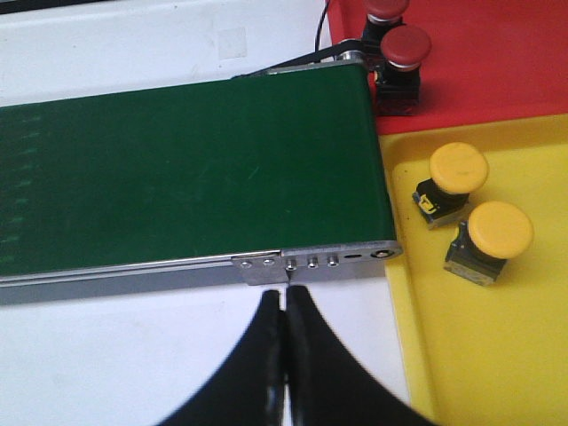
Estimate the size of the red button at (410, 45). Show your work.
True size: about 3.7 cm
Edges: (381, 45), (430, 45)
Size in the image = 430 - 381 = 49 px
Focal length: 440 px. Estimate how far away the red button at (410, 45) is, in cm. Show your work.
Distance = focal length * true size / size in the image = 440 * 3.7 / 49 = 33.2 cm
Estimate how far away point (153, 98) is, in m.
0.354
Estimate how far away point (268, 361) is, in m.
0.078
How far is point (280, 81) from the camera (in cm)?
34.9
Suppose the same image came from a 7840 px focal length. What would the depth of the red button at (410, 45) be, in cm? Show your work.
Distance = focal length * true size / size in the image = 7840 * 3.7 / 49 = 592.0 cm
